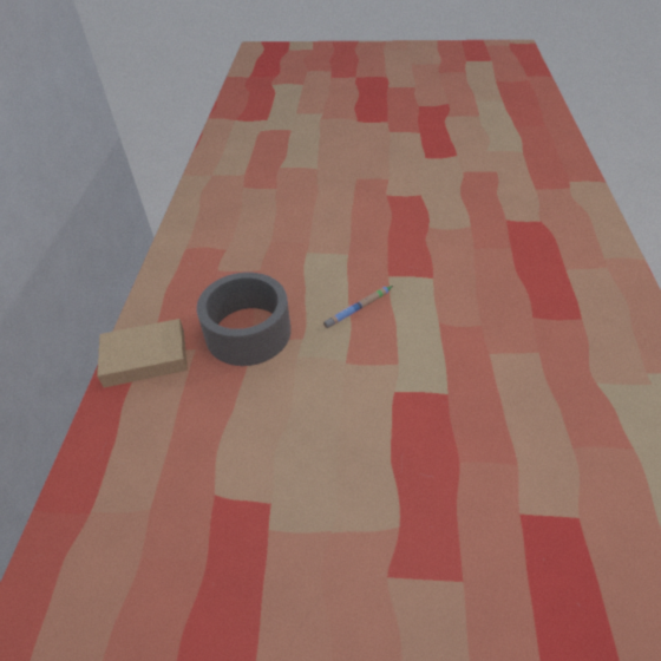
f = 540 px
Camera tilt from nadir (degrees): 42°
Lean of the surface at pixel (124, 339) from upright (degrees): 90°
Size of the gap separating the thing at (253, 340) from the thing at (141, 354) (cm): 2.2 centimetres
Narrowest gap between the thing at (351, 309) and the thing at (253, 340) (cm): 3.7 centimetres
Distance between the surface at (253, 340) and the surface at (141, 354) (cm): 12.0 centimetres
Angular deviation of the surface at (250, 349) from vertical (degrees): 0°
